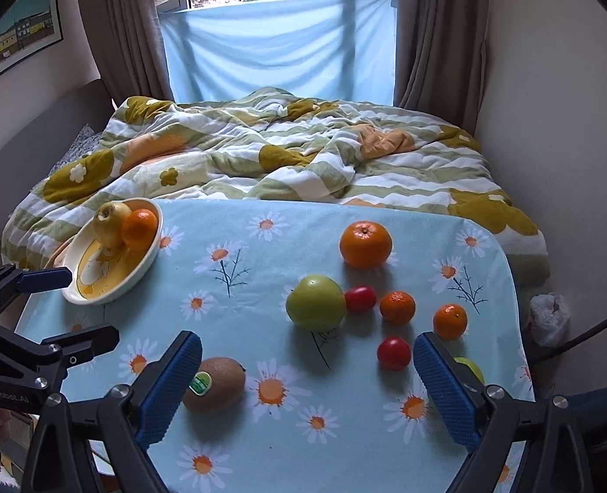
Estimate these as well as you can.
How far is the spot at (x=171, y=390) from where the picture was taken (centimetres)? Format: JSON
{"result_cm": 8.1}
How distant is the spot at (x=360, y=327) from the spot at (x=429, y=113) (centimetres)? Format: JSON
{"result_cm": 134.0}
What distance is the spot at (x=473, y=317) from the camera at (centimetres)? Format: JSON
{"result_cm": 25.2}
Estimate how far from the lens the spot at (x=447, y=89) is. Give it in centimetres. Format: JSON
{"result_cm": 104.3}
What distance is there between the spot at (x=473, y=317) and the spot at (x=447, y=89) (centimetres)? Format: JSON
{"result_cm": 129.6}
Could you estimate how far the spot at (x=414, y=177) is from the camera (centimetres)? Format: JSON
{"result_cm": 73.6}
